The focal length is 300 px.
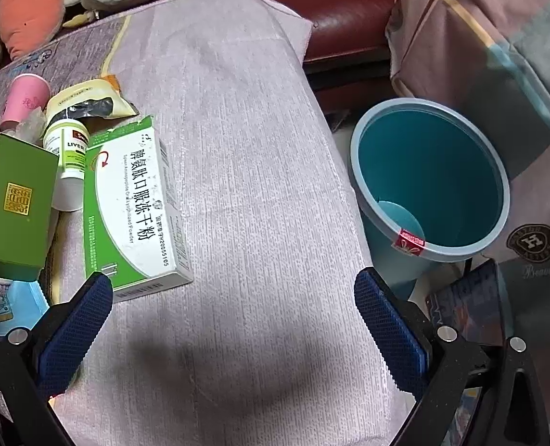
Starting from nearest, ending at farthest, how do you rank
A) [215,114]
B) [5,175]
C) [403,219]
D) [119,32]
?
[5,175]
[215,114]
[119,32]
[403,219]

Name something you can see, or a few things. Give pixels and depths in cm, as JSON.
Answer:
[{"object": "white-and-green medicine box", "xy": [131, 212], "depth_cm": 19.7}, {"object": "blue bin", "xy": [429, 179], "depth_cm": 46.9}]

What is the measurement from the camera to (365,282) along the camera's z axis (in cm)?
10.6

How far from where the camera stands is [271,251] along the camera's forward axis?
22.0 cm

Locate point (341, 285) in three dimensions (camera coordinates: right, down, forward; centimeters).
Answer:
(4.9, 4.5, 20.8)

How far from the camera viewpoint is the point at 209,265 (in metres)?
0.21

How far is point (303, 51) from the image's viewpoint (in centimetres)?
51.3

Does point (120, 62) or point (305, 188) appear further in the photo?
point (120, 62)

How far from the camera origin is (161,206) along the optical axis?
0.650 ft

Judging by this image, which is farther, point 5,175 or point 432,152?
point 432,152

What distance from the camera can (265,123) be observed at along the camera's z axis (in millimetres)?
274

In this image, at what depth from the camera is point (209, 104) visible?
0.29 metres

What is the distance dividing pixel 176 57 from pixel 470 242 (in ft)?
1.62

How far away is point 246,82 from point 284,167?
0.13m

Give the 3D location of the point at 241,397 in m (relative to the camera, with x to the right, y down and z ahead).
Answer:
(-0.018, 0.119, 0.175)

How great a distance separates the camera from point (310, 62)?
56.1 centimetres

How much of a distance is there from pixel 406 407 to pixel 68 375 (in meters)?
0.21

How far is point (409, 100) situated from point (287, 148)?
9.30 inches
